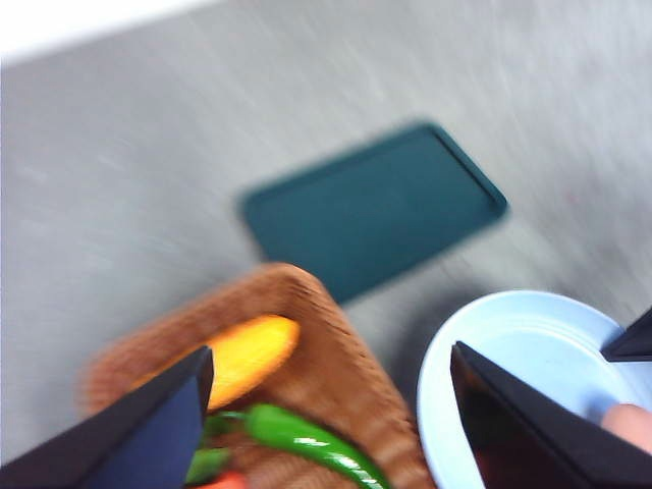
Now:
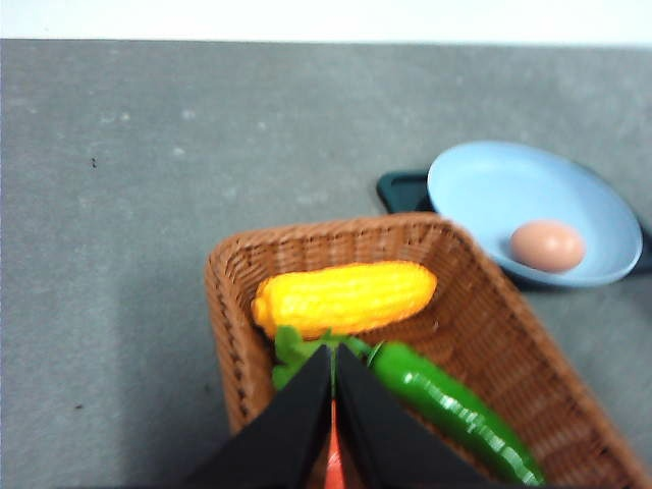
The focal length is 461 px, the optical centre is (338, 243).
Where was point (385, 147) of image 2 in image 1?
[241, 154]
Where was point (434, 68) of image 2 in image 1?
[279, 21]
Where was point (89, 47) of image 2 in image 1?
out of view
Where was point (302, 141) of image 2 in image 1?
[156, 175]
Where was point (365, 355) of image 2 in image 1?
[242, 424]
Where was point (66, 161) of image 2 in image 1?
out of view
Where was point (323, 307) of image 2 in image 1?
hidden
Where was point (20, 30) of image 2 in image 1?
out of view
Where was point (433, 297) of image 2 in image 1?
[299, 333]
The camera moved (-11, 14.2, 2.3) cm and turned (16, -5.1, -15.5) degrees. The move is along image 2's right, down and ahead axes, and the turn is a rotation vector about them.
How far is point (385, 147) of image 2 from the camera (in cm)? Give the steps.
Match in image 1: (241, 154)
Lens distortion: small
Without the rotation = (241, 154) rotated by (-16, 5.1, 15.5) degrees = (294, 266)
Disparity in y = 266 - 147 = 119 px
Pixels from centre = 266 - 243 = 23 px
Depth = (focal length * move down - pixels from centre * move ahead) / disparity = (461 * 14.2 - 23 * 2.3) / 119 = (6546.2 - 52.9) / 119 = 6493.3 / 119 = 54.6 cm
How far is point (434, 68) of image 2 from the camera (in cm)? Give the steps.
Match in image 1: (279, 21)
Lens distortion: small
Without the rotation = (279, 21) rotated by (-16, 5.1, 15.5) degrees = (363, 162)
Disparity in y = 162 - 68 = 94 px
Pixels from centre = 162 - 243 = -81 px
Depth = (focal length * move down - pixels from centre * move ahead) / disparity = (461 * 14.2 - (-81) * 2.3) / 94 = (6546.2 - (-186.3)) / 94 = 6732.5 / 94 = 71.6 cm
